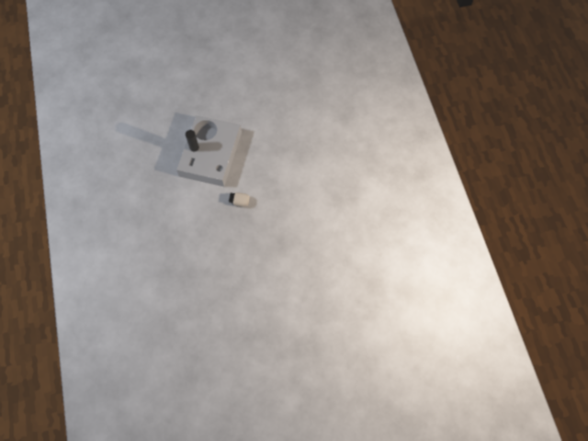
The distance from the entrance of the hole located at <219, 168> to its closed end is 9mm.
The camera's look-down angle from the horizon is 68 deg.
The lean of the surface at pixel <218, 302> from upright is 90 deg.
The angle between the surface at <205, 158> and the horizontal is 0 deg.
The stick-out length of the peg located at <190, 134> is 50mm.
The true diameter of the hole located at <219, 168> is 14mm.
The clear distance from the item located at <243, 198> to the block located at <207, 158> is 23mm.
